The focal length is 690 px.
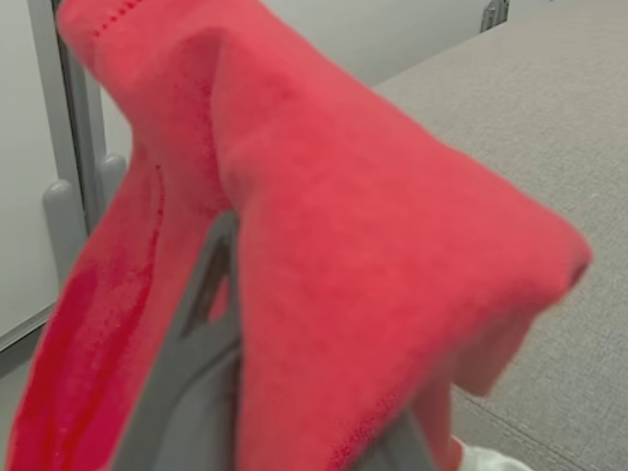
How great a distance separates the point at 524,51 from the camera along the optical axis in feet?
2.652

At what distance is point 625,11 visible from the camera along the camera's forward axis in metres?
0.958

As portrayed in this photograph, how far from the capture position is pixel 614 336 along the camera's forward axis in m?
0.431

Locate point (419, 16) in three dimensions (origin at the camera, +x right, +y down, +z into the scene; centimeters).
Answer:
(20.0, -41.1, 126.7)

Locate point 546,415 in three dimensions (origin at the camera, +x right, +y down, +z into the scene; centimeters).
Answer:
(13.3, 10.2, 40.5)

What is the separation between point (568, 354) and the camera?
42.5cm

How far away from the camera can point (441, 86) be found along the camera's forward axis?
28.90 inches

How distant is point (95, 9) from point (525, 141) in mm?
548

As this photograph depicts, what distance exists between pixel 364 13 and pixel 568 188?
26.40 inches

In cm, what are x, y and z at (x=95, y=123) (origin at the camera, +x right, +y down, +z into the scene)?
(-25.4, -13.1, 78.8)

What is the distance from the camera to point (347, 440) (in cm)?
6.8

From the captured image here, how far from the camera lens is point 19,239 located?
2.512 feet

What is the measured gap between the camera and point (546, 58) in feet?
2.576

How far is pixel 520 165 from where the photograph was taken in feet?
1.893
